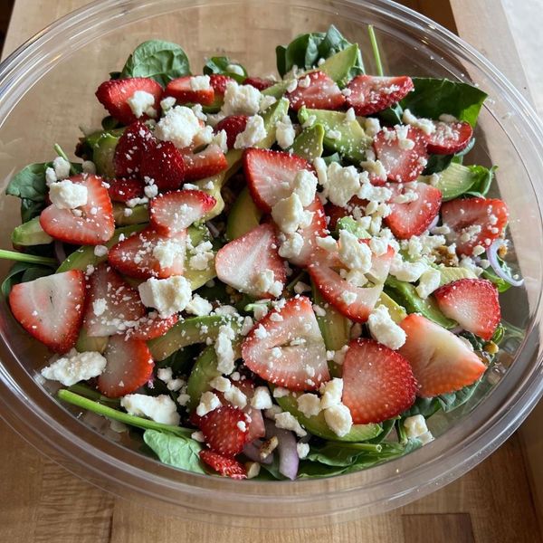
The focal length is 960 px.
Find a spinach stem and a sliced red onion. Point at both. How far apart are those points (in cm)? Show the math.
Spinach stem: at (120, 414), depth ≈ 41.9 cm
Sliced red onion: at (284, 450), depth ≈ 42.9 cm
Gap in the image plane ≈ 7.4 cm
Depth gap = 42.9 − 41.9 = 1.0 cm
Total distance = √(gap in the image plane² + depth gap²) = √(7.4² + 1.0²) = 7.5 cm
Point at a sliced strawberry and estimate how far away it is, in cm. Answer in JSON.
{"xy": [288, 347], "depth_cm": 43.2}
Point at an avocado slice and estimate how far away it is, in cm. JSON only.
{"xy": [323, 427], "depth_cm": 42.5}
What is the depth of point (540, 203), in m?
0.512
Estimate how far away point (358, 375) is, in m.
0.431
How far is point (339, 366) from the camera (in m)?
0.434
